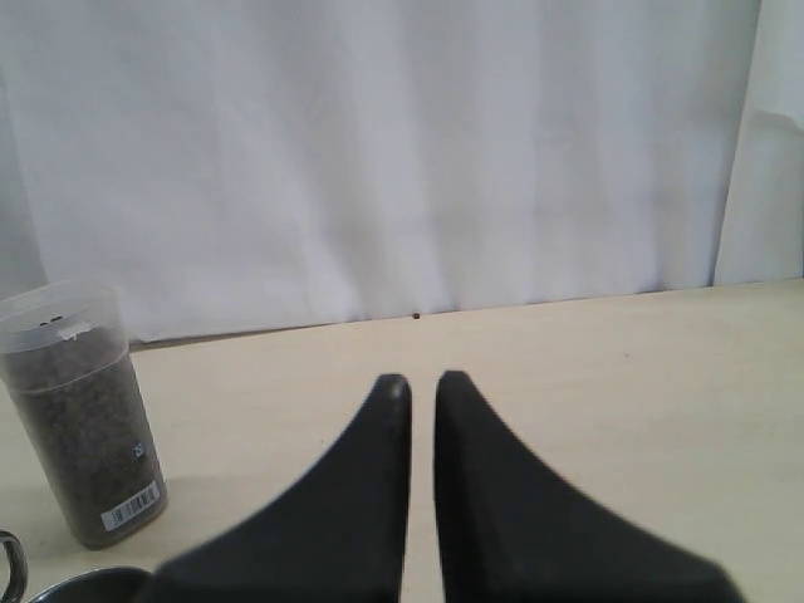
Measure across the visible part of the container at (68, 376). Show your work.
True size ≈ 18.1 cm
Opposite edges: (45, 286), (111, 543)
Apparent size = √((111 - 45)² + (543 - 286)²) = 265 px
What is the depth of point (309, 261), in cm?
70.3
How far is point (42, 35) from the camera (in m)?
0.596
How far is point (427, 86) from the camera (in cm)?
63.7
